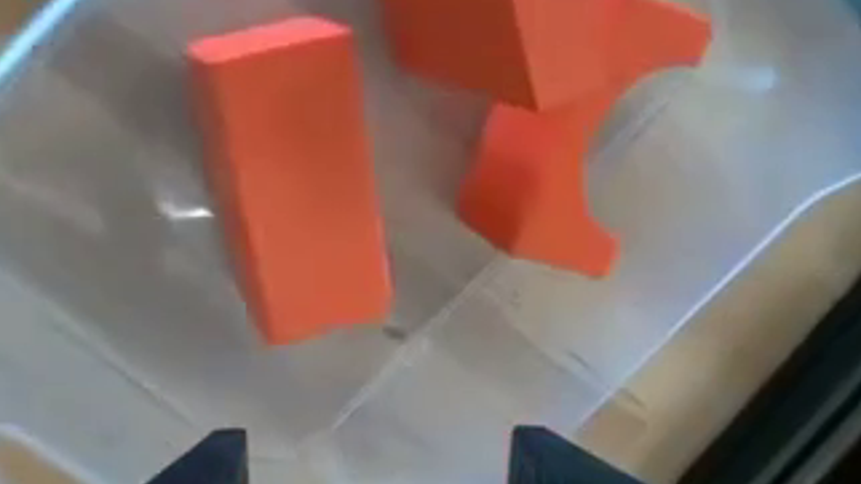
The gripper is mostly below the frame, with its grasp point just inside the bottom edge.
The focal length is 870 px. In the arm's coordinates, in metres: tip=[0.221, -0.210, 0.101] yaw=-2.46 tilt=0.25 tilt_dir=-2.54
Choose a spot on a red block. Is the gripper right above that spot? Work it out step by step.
Red block: pixel (279, 102)
Going straight down, the gripper lands at: (262, 266)
Gap right in the image ≈ 0.003 m
Gap up in the image ≈ 0.034 m
Image right, in the arm's axes = (cos(yaw), sin(yaw)) = (cos(-2.46), sin(-2.46)) = (-0.777, -0.630)
Image up, in the arm's axes = (-sin(yaw), cos(yaw)) = (0.630, -0.777)
Move = gap right · image right + gap up · image up = 0.003 · (-0.777, -0.630) + 0.034 · (0.630, -0.777) = (0.019, -0.028) m
New position = tip + move = (0.221, -0.210) + (0.019, -0.028) = (0.240, -0.238) m
Distance to move = √(0.019² + (-0.028)²) = 0.034 m
Lined up (within 0.02 m)? 0.034 ≥ 0.02, so no
